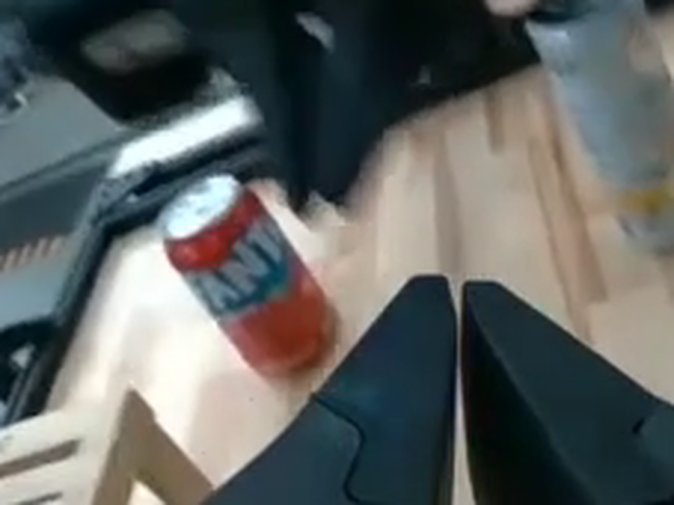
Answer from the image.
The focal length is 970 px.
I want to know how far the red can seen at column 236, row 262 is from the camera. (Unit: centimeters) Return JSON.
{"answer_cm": 55.2}
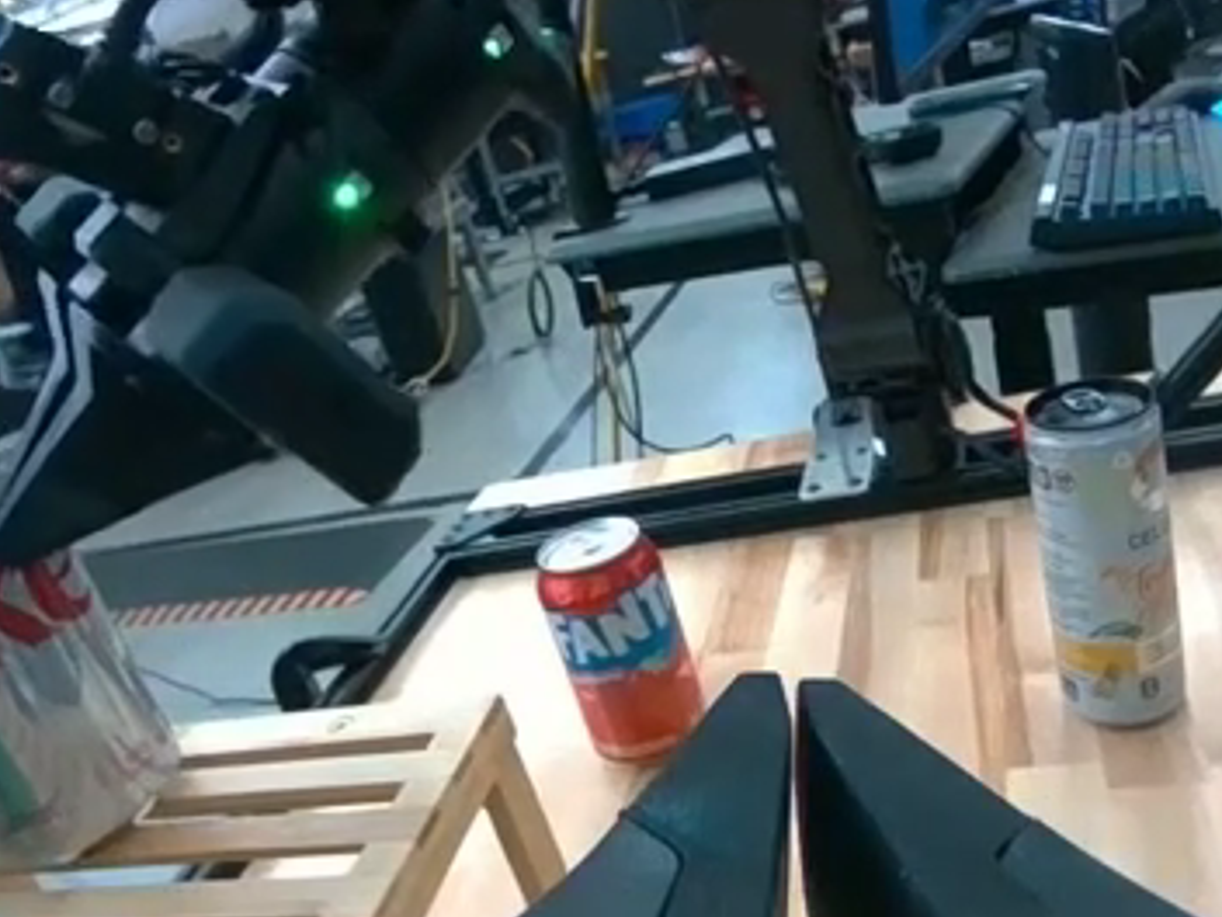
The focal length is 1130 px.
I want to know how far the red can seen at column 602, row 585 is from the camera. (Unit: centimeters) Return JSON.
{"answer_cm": 55.0}
